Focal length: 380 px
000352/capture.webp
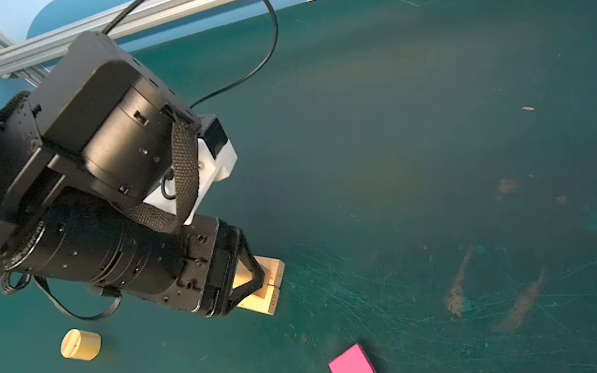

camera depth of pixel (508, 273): 0.31m
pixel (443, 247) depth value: 0.34m
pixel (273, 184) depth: 0.44m
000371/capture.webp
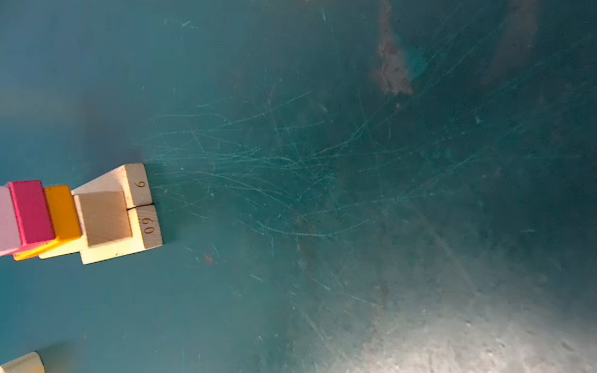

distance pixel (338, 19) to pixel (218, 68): 0.07m
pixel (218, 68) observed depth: 0.20m
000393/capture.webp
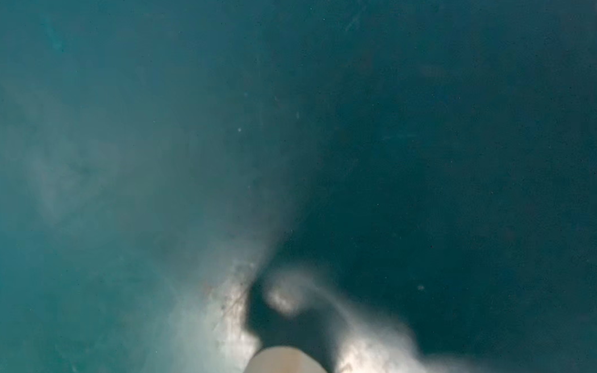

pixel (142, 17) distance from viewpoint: 0.11m
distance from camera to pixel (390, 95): 0.10m
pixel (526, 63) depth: 0.09m
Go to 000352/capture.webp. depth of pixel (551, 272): 0.30m
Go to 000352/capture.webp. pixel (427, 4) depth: 0.47m
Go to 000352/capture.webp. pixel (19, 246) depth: 0.18m
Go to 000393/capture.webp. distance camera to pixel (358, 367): 0.11m
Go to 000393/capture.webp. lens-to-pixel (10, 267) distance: 0.13m
